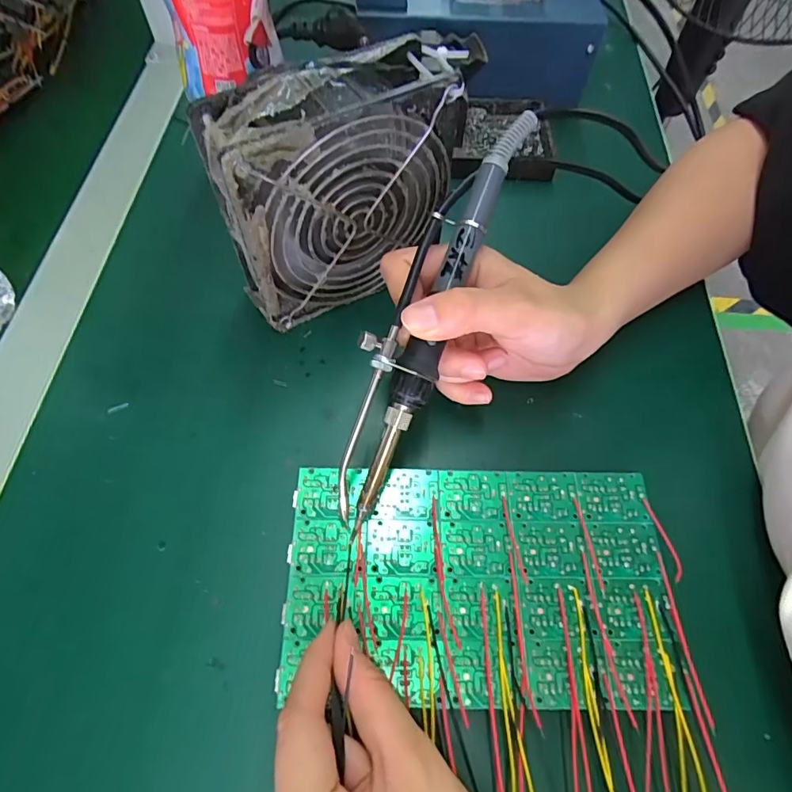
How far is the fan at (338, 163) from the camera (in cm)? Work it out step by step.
Endpoints: (200, 154), (486, 53)
Real size ≈ 16.6 cm
Size in pixels = √((486 − 200)² + (154 − 53)²) = 303 px
Focal length ≈ 480 px
Distance = focal length × real size ÷ size in pixels = 480 × 16.6 ÷ 303 = 26.3 cm
